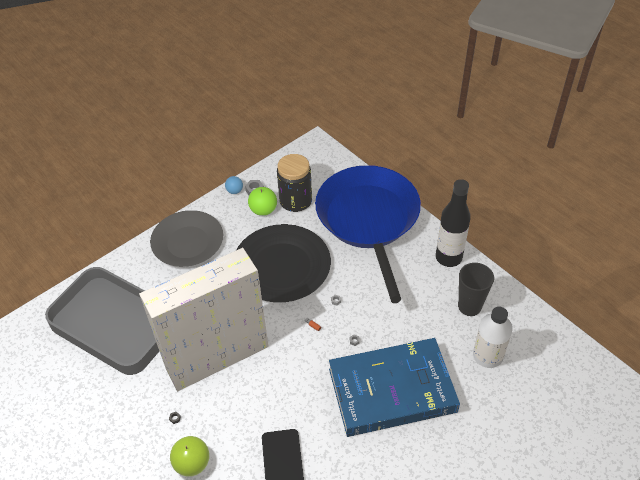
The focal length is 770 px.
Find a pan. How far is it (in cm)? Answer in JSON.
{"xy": [369, 211], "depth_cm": 179.4}
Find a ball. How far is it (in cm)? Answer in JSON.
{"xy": [234, 185], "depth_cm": 181.1}
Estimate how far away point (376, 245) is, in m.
1.679
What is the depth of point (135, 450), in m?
1.439
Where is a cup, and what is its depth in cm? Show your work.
Location: (476, 280)
Edge pixels: (474, 315), (477, 263)
Size in the image = √((477 - 474)² + (315 - 263)²) = 52 px
Actual size ≈ 11.0 cm
Depth = focal length · actual size / size in the image = 770 · 11.0 / 52 = 162.9 cm
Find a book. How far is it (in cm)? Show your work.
Location: (392, 387)
Edge pixels: (337, 398), (448, 374)
Size in the image = √((448 - 337)² + (398 - 374)²) = 114 px
Actual size ≈ 21.8 cm
Depth = focal length · actual size / size in the image = 770 · 21.8 / 114 = 147.2 cm
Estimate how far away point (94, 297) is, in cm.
165.8
